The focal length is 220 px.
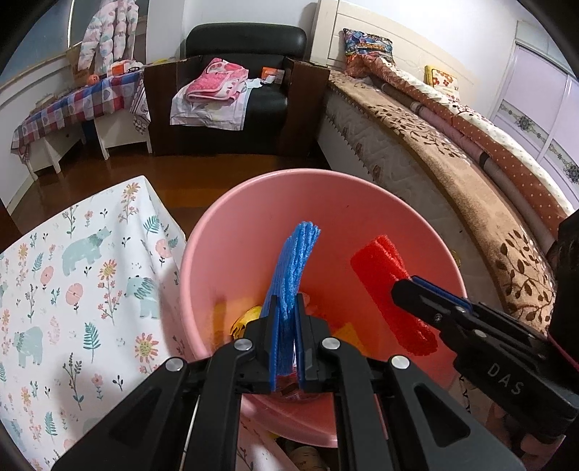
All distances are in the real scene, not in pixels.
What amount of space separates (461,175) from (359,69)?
43.49 inches

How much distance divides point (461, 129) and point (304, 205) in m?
0.71

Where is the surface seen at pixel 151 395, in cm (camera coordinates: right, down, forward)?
(-4.4, 4.8, 5.0)

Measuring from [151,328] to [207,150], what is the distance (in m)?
1.16

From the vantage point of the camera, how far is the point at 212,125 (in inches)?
35.72

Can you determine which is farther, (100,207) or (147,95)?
(147,95)

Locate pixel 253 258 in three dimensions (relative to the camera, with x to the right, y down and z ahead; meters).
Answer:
(-0.036, 0.013, 0.232)

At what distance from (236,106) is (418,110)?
2.611 feet

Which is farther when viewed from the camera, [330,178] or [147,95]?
[147,95]

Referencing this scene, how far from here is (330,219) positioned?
24.2cm

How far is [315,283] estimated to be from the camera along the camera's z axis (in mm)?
324

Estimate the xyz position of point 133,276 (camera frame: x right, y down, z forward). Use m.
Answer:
(-0.120, 0.023, 0.142)

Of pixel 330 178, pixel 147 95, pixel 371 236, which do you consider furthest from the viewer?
pixel 147 95

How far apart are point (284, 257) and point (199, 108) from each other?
1039 millimetres

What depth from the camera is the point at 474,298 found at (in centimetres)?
30.2

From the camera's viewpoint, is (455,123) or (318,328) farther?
(455,123)

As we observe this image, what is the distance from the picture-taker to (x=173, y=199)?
2.900ft

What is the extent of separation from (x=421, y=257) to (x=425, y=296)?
3.99 inches

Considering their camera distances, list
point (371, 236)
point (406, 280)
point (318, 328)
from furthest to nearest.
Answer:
point (371, 236), point (406, 280), point (318, 328)

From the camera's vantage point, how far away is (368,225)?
0.767 ft

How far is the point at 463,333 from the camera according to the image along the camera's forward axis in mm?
71

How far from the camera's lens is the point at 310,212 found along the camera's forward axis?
0.23 metres

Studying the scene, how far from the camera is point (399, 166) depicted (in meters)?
0.53
